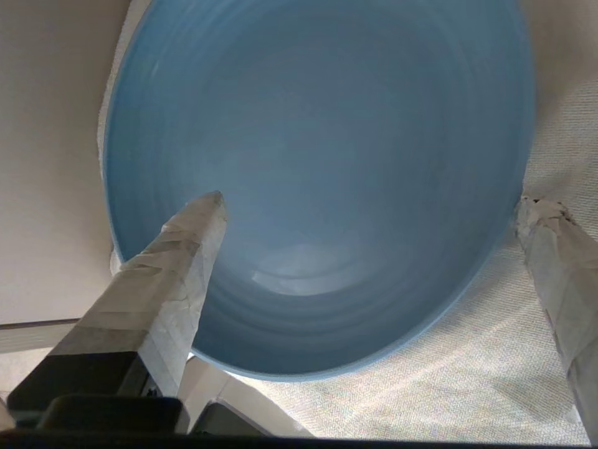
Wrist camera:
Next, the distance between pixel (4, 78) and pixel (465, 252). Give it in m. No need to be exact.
0.22 metres

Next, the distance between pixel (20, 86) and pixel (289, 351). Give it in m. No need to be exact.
0.18 metres

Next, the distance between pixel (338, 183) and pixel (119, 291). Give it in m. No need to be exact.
0.09 metres

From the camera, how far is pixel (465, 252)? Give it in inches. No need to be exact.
5 inches

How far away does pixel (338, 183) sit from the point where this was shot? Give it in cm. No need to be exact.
16 centimetres

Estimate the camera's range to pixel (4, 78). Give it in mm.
204 millimetres

